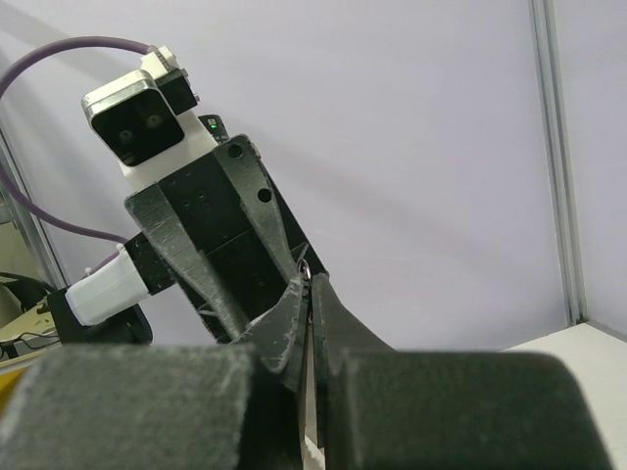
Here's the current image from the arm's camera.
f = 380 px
How far does the camera sit from the spot at (486, 160) in cm? Number only. 77.9
The spot at (261, 59) — depth in cm? Number only. 67.7
If you measured straight from the spot at (486, 160) to the spot at (68, 301) with a ruler, what would you get in cm? Number only. 76.5
